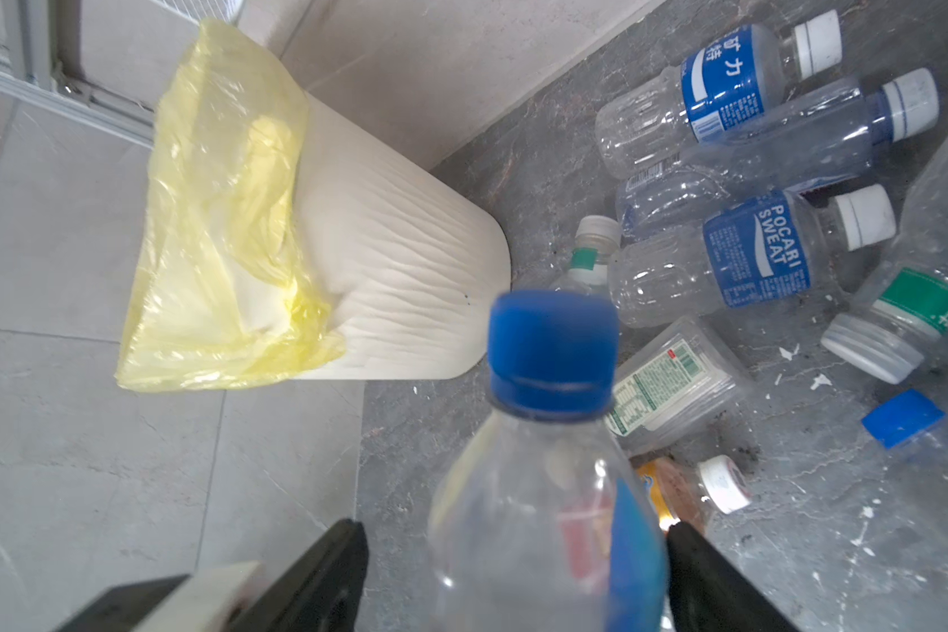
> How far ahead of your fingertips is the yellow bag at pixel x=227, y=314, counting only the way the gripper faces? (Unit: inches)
Looks like 6.5 inches.
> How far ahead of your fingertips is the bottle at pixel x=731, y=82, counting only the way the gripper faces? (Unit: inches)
Looks like 9.2 inches.
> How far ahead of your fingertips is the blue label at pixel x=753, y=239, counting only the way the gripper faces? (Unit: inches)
Looks like 6.4 inches.
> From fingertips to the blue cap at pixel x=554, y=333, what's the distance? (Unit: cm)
Looks like 5.3 centimeters.
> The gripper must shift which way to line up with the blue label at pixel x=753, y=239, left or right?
Hmm, right.
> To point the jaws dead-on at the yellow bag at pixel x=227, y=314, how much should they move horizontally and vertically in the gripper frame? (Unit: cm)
The sideways and vertical offset from the gripper's axis to the yellow bag at pixel x=227, y=314 is 18.5 centimeters to the left and 2.1 centimeters down.
